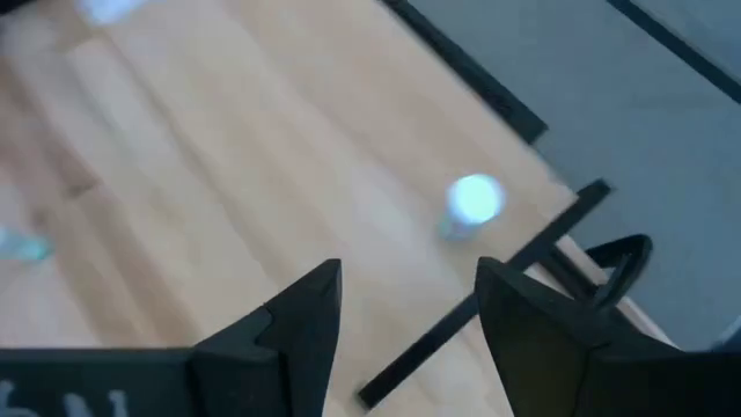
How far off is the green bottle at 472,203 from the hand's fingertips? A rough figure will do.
Something like 0.10 m.
